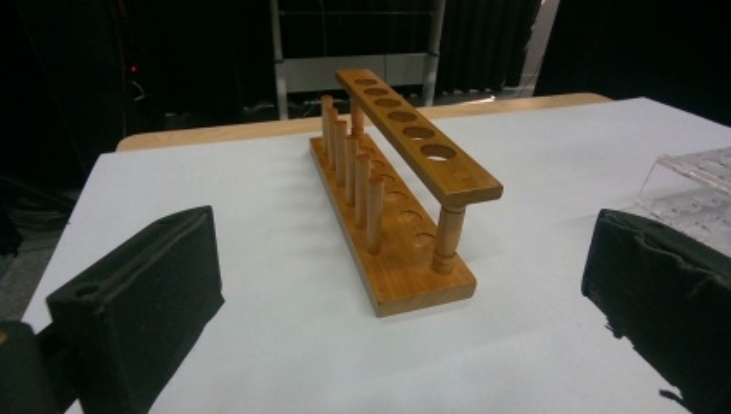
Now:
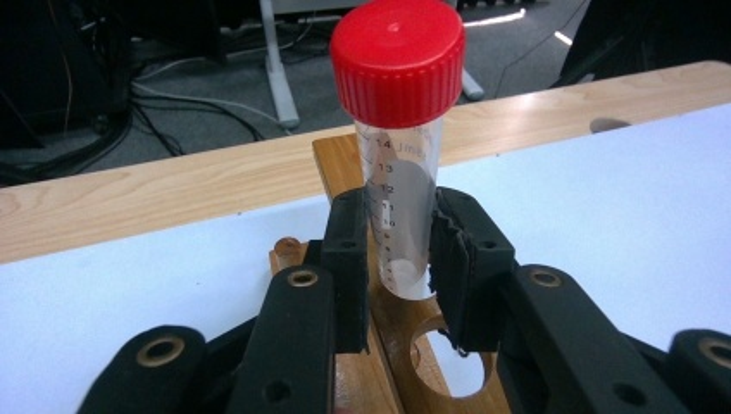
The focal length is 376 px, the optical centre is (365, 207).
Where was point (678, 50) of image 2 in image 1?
hidden
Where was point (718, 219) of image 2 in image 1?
[555, 143]
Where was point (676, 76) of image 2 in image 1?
[561, 98]
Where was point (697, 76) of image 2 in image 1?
[574, 99]
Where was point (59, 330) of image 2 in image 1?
[203, 165]
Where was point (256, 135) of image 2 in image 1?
hidden
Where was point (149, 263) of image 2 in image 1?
[243, 148]
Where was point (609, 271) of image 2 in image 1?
[489, 156]
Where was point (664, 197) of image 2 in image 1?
[528, 135]
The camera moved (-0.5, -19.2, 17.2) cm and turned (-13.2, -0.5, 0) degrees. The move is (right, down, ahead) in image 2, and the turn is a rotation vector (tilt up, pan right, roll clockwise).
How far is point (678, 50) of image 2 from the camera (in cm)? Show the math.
Match in image 1: hidden, so can't triangulate
Estimated depth ≈ 113.4 cm
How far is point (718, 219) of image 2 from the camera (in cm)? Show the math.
Match in image 1: (555, 143)
Lens distortion: small
Without the rotation = (555, 143) rotated by (13.2, 0.5, 0) degrees = (573, 48)
Parallax in y = 48 - 219 = -171 px
Pixels from centre = 48 - 207 = -159 px
Depth = (focal length × move down - pixels from centre × move ahead) / parallax = (376 × (-19.2) - (-159) × 17.2) / (-171) = (-7219.2 - (-2734.8)) / (-171) = -4484.4 / (-171) = 26.2 cm
